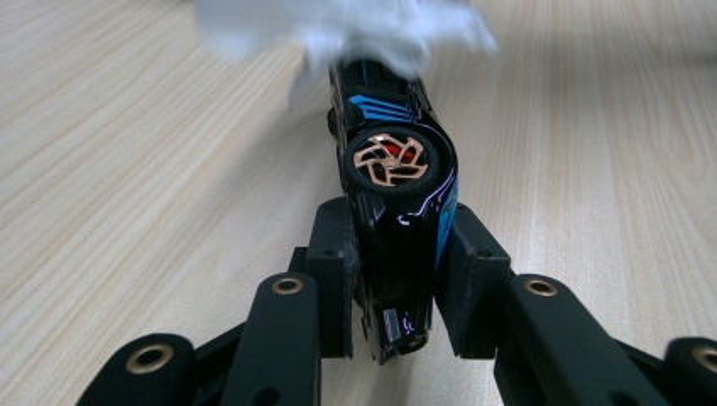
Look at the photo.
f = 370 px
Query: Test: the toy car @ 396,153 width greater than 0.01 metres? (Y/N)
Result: Y
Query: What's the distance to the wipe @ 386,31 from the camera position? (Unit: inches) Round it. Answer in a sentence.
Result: From the viewpoint of this photo, the wipe @ 386,31 is 3 inches away.
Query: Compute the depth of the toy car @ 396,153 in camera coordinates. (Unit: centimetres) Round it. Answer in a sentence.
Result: Seen from the camera, the toy car @ 396,153 lies at a depth of 8 centimetres.
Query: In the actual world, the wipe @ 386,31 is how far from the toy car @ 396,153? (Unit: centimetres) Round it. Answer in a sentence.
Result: Between the wipe @ 386,31 and the toy car @ 396,153, the distance is 3 centimetres.
